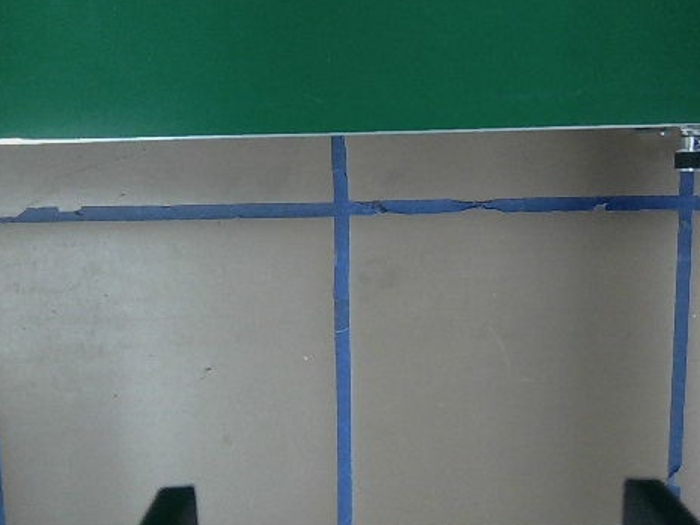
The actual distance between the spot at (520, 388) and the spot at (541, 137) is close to 0.177 m.
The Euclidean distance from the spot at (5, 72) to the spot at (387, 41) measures 0.213 m.
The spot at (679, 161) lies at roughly 0.439 m from the camera.
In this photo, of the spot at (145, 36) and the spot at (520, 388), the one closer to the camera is the spot at (145, 36).
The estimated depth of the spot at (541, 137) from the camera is 0.474 m.
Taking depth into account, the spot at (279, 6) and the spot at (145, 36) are 0.076 m apart.
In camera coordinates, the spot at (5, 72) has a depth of 0.386 m.
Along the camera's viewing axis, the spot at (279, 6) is 0.384 m out.
